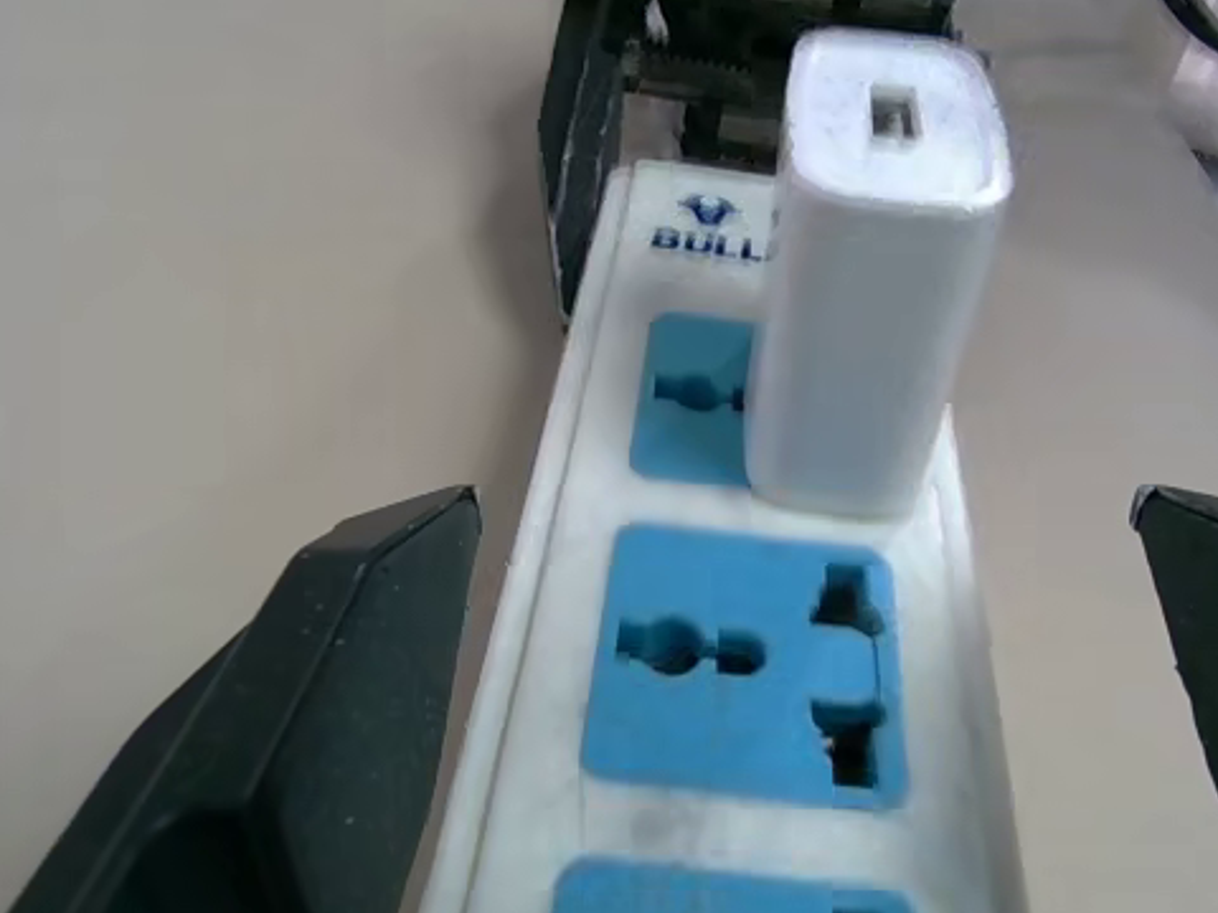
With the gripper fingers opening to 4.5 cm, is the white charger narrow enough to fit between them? yes
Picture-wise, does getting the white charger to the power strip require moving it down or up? down
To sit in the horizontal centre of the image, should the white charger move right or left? left
